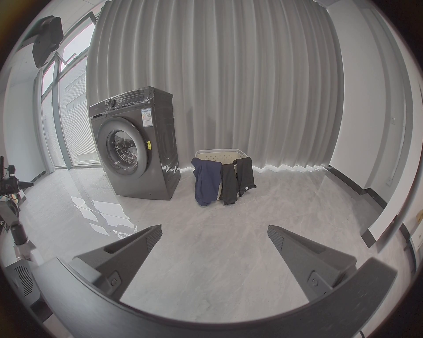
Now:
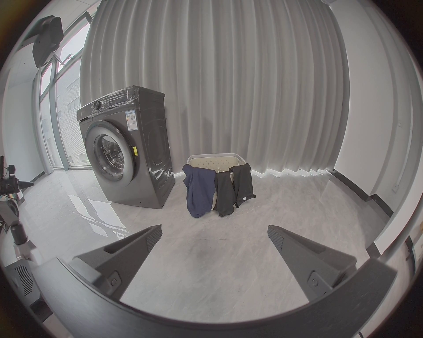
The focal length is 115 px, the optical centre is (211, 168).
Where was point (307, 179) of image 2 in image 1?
[304, 174]
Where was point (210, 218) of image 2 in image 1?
[216, 207]
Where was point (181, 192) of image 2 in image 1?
[187, 185]
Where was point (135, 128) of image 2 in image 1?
[150, 124]
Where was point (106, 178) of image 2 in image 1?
[118, 172]
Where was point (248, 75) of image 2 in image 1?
[248, 78]
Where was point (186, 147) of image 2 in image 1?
[191, 144]
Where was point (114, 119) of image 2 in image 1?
[129, 116]
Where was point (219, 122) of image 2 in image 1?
[222, 121]
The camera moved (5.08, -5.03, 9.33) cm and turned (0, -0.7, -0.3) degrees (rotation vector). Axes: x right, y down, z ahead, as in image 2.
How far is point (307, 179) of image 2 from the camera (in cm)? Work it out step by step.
Same point in image 1: (304, 174)
Lens distortion: too large to triangulate
Depth ≈ 116.7 cm
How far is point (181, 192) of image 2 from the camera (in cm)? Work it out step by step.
Same point in image 1: (187, 185)
Lens distortion: small
Corrected for the turn = (187, 185) rotated by (0, 0.7, 0.3) degrees = (188, 185)
Disparity in x = 188 − 181 = 7 px, too small to triangulate
Depth ≈ 102.7 cm
